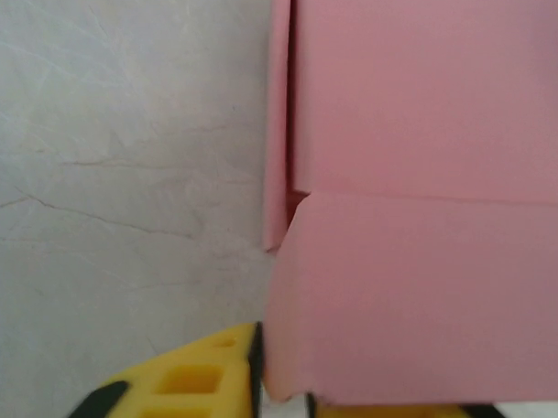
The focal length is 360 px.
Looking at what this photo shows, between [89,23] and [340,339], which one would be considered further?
[89,23]

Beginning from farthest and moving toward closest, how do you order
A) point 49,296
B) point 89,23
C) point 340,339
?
point 89,23, point 49,296, point 340,339

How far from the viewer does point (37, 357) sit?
0.12 m

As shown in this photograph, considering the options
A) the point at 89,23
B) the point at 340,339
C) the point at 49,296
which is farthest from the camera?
the point at 89,23

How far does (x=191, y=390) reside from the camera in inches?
2.83

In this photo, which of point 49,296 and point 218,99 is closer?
point 49,296

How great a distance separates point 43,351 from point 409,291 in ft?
0.40

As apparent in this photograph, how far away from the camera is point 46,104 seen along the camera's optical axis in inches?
5.30

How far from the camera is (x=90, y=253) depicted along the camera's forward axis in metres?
0.13

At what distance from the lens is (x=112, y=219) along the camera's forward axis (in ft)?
0.43

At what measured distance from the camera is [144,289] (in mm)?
127

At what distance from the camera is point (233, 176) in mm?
139

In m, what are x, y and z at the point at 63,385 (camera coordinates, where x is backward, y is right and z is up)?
(-0.118, -0.071, -0.058)

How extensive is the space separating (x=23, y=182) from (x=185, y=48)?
0.08m

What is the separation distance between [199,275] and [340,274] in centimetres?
8.1

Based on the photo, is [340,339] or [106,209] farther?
[106,209]

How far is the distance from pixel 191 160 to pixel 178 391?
8.7cm

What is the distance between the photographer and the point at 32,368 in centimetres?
11.8

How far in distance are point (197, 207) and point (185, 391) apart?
0.07 meters

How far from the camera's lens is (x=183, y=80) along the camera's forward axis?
144 millimetres

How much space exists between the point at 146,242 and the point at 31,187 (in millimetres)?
46

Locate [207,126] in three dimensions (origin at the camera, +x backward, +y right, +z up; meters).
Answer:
(-0.141, -0.028, 0.032)

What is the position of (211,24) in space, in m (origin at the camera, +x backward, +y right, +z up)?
(-0.150, -0.028, 0.078)
